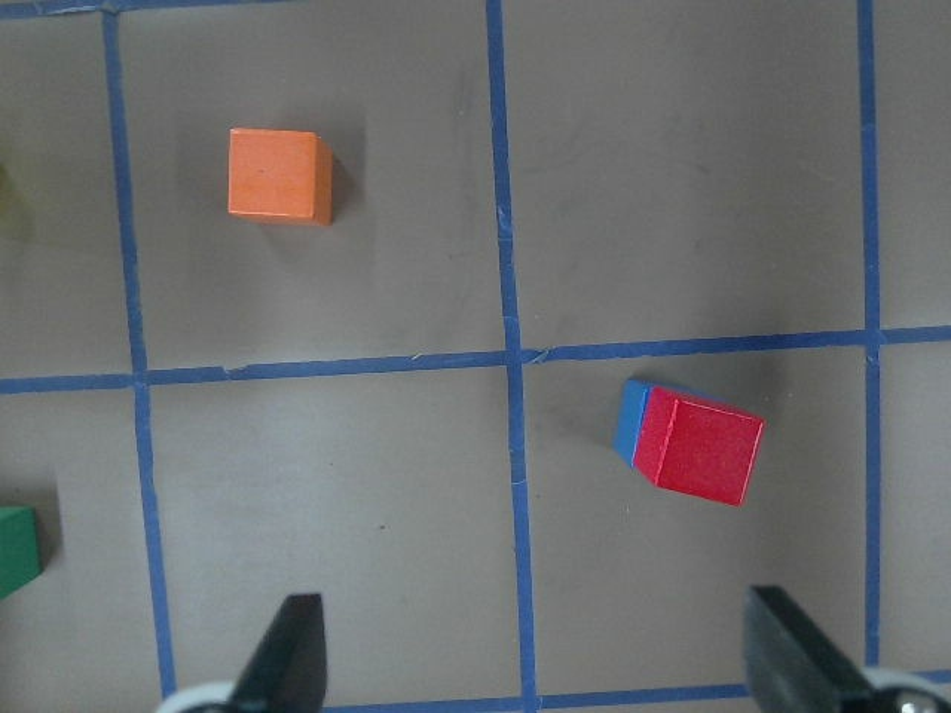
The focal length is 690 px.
What is the separation between the fingertips and the red block? Roughly is fine. About 9 inches.
